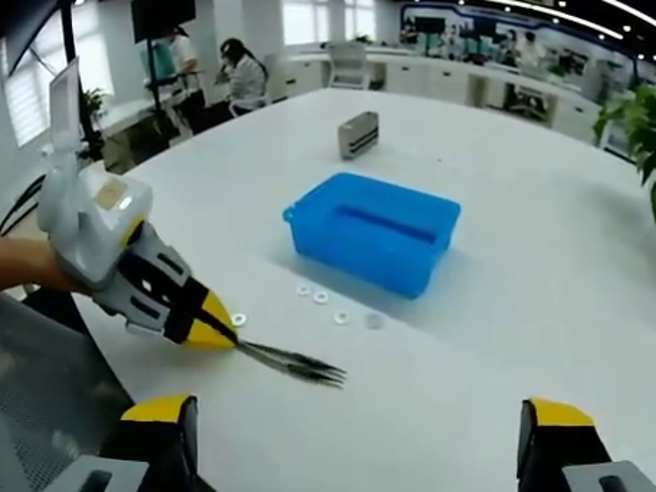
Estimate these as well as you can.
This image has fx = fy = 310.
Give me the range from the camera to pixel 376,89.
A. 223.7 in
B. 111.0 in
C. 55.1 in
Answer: B
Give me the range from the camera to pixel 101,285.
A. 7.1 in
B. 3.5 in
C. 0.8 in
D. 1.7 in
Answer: A
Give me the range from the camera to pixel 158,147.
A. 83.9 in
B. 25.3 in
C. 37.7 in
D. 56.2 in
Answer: A
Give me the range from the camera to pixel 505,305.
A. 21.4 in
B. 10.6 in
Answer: B
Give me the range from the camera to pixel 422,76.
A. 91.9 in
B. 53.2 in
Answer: A
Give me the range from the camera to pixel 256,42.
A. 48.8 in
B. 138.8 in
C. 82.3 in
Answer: B
